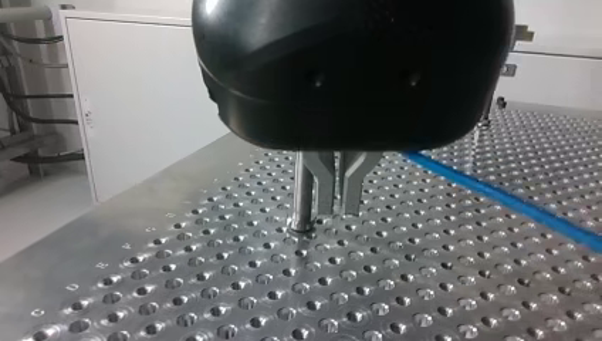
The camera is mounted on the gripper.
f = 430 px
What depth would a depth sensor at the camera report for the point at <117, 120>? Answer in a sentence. Its depth is about 57.8 inches.
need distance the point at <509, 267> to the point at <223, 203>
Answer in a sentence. The distance is about 7.2 inches.
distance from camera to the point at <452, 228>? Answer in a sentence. I'd estimate 11.1 inches.
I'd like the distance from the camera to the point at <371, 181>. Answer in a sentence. That's 13.7 inches.
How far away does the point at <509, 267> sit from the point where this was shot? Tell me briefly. Close to 9.7 inches.
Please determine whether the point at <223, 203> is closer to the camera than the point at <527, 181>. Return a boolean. true
